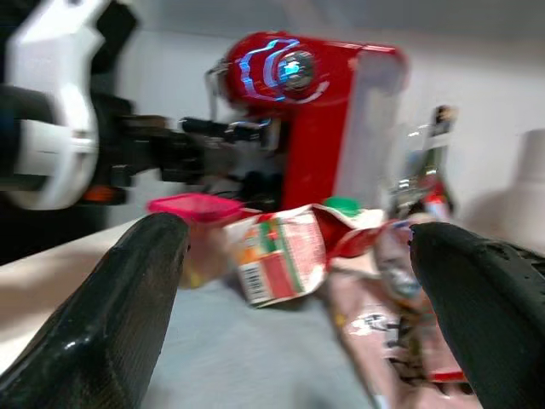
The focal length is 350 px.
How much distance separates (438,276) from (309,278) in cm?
17.0

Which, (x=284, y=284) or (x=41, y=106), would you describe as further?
(x=284, y=284)

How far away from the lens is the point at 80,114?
0.515ft

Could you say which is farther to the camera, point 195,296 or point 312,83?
point 312,83

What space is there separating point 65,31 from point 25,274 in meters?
0.195

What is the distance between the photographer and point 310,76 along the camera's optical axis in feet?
1.441

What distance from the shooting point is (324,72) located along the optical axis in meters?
0.439

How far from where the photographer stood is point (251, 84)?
1.487ft

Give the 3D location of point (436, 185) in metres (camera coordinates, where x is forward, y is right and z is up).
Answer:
(0.549, 0.261, 0.024)

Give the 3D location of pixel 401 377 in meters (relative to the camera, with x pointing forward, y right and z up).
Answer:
(0.193, 0.072, -0.099)

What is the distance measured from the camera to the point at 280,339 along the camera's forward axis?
0.226 metres

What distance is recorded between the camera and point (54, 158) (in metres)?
0.151

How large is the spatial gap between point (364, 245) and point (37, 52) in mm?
220

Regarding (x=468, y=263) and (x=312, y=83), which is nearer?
(x=468, y=263)

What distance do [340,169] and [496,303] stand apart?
397 millimetres

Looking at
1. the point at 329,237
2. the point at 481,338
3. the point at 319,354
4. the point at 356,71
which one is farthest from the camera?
the point at 356,71

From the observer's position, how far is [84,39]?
0.161 m

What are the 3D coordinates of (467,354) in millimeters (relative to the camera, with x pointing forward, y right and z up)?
(77, 43, -34)

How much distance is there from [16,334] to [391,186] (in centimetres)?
49.9

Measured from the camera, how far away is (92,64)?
0.175 meters

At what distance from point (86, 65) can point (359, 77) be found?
35.3 cm

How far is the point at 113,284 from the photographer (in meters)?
0.062

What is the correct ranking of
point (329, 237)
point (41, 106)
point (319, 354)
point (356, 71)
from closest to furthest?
point (41, 106) → point (319, 354) → point (329, 237) → point (356, 71)
